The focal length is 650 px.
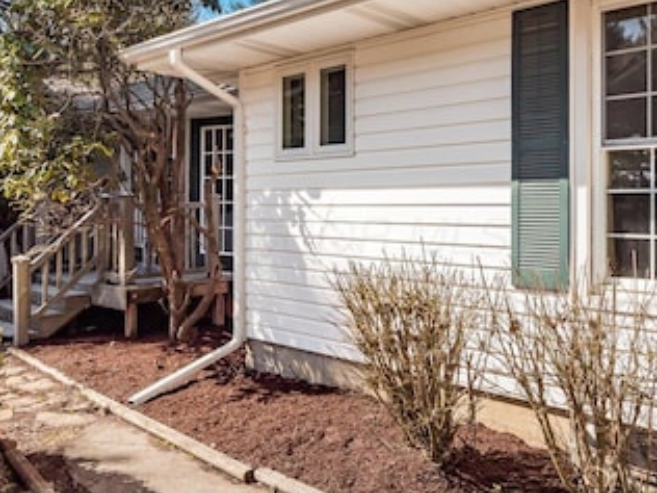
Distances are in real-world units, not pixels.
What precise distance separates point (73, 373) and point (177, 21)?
3681 millimetres

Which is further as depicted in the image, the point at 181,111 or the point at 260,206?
the point at 181,111

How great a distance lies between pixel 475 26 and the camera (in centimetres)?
434

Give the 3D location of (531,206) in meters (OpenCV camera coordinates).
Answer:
(1.29, -0.25, 4.02)

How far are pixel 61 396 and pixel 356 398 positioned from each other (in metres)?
2.63

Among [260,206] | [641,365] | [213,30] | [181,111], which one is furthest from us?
[181,111]

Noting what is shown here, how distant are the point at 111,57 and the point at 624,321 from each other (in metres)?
5.41

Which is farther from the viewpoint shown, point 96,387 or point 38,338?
point 38,338

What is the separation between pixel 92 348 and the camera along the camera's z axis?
7515 mm

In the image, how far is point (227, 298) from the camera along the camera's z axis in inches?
331

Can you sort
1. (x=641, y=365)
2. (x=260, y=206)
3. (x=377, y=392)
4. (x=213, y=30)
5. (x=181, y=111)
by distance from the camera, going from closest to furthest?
(x=641, y=365), (x=377, y=392), (x=213, y=30), (x=260, y=206), (x=181, y=111)

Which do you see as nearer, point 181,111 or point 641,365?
point 641,365

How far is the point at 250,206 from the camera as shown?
20.4 feet

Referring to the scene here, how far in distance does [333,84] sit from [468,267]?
205cm

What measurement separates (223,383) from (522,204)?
127 inches

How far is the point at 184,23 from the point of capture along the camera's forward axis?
697cm

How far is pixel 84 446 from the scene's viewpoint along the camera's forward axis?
4662mm

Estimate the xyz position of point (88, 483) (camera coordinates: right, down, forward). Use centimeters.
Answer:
(-141, 141, 401)

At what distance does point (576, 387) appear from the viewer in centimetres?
305

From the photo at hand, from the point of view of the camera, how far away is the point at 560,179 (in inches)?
152

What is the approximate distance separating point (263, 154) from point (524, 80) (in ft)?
9.04

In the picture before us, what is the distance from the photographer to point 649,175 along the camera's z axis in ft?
11.9

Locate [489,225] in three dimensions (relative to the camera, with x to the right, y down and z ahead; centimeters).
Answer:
(110, -14, 431)
